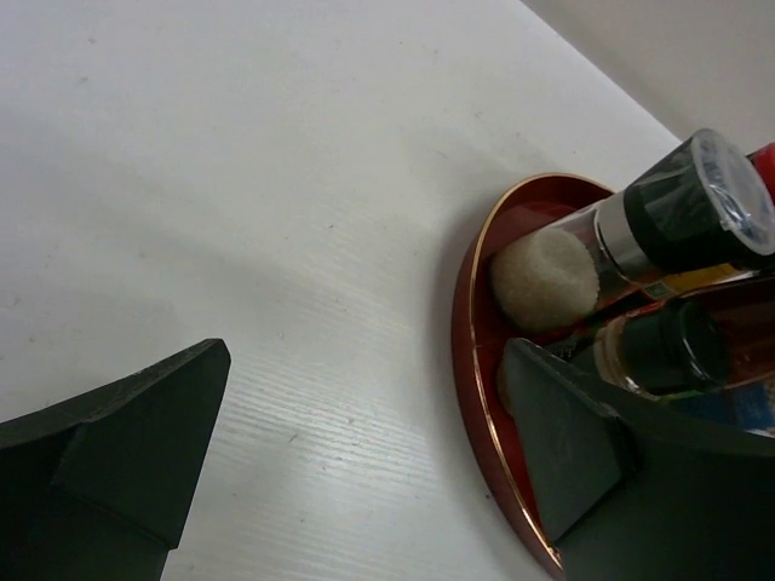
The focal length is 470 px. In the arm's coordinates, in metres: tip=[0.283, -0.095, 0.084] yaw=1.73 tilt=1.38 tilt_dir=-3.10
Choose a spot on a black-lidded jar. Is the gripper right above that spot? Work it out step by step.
Black-lidded jar: at (678, 211)
Going straight down, the gripper lands at: (278, 398)
Error right in the image: about 0.124 m
Error up in the image: about 0.071 m
Image right, in the arm's axes = (cos(yaw), sin(yaw)) = (cos(1.73), sin(1.73)) = (-0.159, 0.987)
Image up, in the arm's axes = (-sin(yaw), cos(yaw)) = (-0.987, -0.159)
Move = error right * image right + error up * image up = 0.124 * (-0.159, 0.987) + 0.071 * (-0.987, -0.159) = (-0.090, 0.111) m
Goal = tip + move = (0.283, -0.095) + (-0.090, 0.111) = (0.193, 0.016) m
Length of the move = sqrt((-0.090)^2 + 0.111^2) = 0.143 m
Lined up (within 0.02 m)? 0.143 >= 0.02, so no
